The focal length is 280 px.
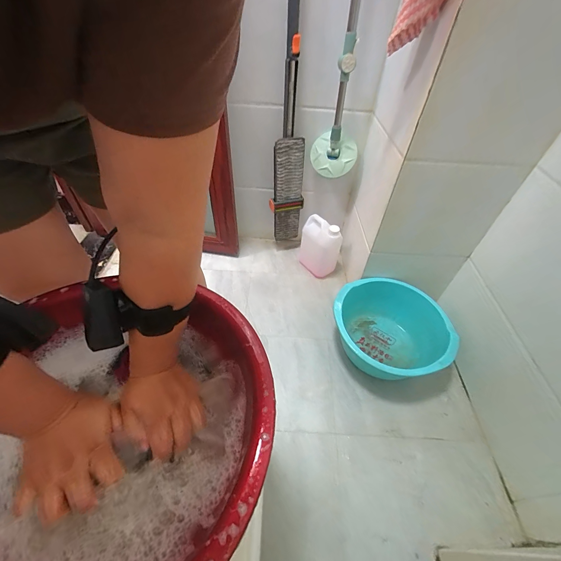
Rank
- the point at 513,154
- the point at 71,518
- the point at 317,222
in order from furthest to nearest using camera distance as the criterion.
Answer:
1. the point at 317,222
2. the point at 513,154
3. the point at 71,518

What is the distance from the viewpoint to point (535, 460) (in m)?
0.64

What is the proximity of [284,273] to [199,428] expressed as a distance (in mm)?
865

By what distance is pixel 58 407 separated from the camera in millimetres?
307

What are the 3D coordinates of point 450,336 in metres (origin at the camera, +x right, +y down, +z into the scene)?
(0.492, 0.161, 0.813)

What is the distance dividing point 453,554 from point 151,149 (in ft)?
2.97

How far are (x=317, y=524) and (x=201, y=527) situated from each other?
0.49 m

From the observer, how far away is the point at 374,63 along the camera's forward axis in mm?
777

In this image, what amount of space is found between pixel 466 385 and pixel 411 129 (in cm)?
73.6

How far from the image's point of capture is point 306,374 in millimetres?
869

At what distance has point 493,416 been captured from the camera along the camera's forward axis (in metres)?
0.75

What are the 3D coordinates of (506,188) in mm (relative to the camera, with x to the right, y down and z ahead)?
(554, -226, 688)

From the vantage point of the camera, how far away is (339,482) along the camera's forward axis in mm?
699

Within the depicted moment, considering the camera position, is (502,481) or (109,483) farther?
(502,481)

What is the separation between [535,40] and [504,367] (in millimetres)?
780

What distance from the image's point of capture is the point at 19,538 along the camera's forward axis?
0.879ft

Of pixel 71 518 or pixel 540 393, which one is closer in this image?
pixel 71 518

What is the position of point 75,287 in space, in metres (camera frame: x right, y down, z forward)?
(-0.283, 0.010, 0.388)

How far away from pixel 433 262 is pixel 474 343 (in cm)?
31.1

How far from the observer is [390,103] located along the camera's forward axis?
737 millimetres

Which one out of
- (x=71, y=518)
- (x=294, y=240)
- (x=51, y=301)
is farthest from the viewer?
(x=294, y=240)

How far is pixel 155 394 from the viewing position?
0.34 meters

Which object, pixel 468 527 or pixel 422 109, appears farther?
pixel 468 527
